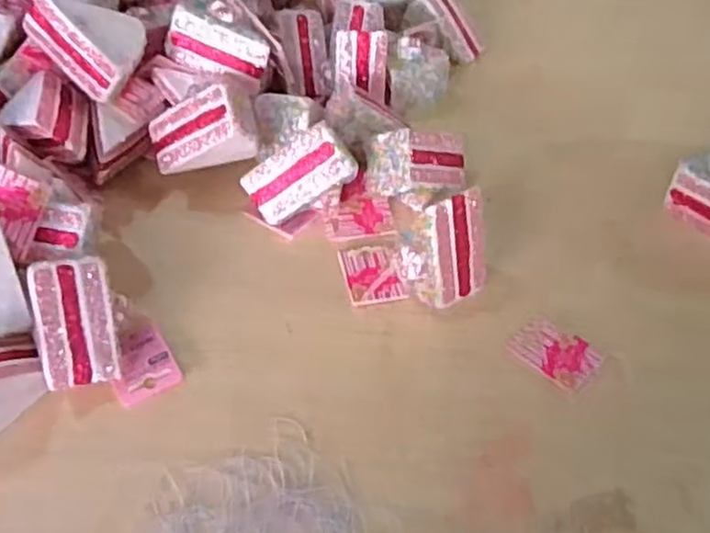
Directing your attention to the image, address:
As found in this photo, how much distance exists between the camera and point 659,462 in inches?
18.11

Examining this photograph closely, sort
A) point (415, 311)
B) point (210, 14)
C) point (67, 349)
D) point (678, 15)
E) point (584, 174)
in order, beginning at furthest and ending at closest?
point (678, 15) > point (584, 174) > point (210, 14) > point (415, 311) > point (67, 349)

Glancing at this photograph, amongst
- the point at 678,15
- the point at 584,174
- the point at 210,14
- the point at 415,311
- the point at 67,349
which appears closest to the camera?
the point at 67,349

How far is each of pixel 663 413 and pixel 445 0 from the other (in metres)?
0.505

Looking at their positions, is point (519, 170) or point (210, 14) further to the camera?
point (519, 170)

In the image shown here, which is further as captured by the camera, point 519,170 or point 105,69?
point 519,170

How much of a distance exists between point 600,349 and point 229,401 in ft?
0.885

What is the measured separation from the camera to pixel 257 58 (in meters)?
0.618

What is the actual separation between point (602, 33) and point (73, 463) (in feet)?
2.444

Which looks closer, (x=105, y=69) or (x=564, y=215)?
(x=105, y=69)

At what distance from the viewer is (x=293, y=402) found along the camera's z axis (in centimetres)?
49.4

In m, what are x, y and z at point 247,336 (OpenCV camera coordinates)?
(-0.081, 0.053, 0.535)

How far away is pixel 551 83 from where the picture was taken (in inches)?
30.24

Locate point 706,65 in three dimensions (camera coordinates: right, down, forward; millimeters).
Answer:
(386, -220, 785)

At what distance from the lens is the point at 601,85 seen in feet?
2.498

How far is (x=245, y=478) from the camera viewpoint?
1.490 ft

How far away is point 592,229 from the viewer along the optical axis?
2.043 feet

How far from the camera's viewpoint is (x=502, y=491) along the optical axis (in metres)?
0.453

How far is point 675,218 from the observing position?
622 millimetres

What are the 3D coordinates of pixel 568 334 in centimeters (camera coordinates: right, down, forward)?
(15.7, 5.0, 52.8)

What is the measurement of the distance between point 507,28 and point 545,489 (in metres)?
0.586

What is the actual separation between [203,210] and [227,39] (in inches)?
5.89

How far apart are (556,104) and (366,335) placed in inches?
14.43
